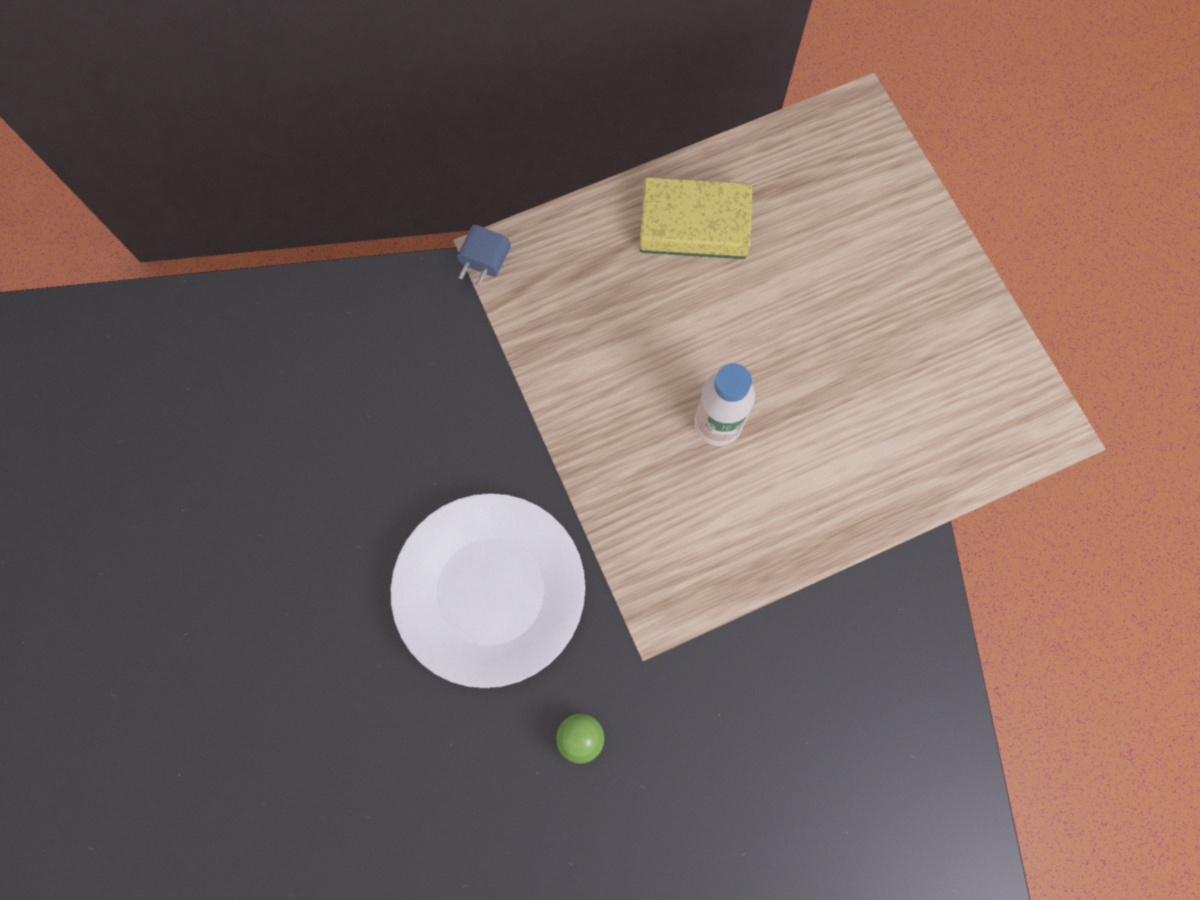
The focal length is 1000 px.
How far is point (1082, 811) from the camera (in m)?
1.41
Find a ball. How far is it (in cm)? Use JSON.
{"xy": [580, 738], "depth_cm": 82.1}
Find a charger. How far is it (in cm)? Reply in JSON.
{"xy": [483, 252], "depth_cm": 96.0}
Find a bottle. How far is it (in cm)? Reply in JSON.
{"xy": [725, 404], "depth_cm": 84.1}
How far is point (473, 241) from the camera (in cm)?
96.3
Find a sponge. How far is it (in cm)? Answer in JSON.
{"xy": [696, 218], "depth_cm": 96.4}
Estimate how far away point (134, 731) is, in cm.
86.3
